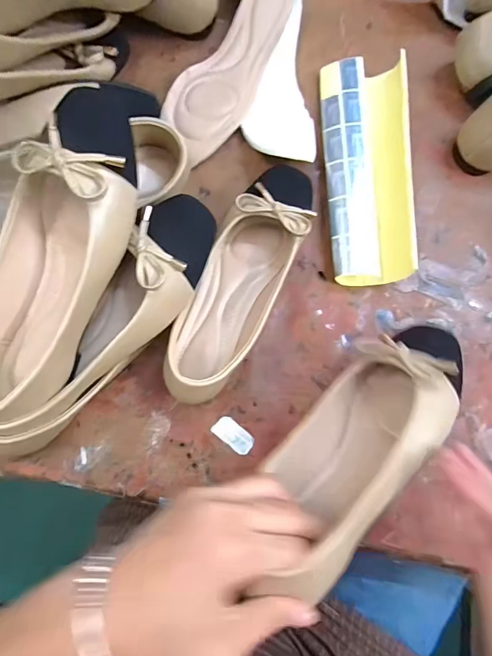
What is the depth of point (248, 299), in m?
0.332
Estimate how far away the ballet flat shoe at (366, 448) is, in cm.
28.0
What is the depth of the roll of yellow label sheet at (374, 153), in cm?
39.8
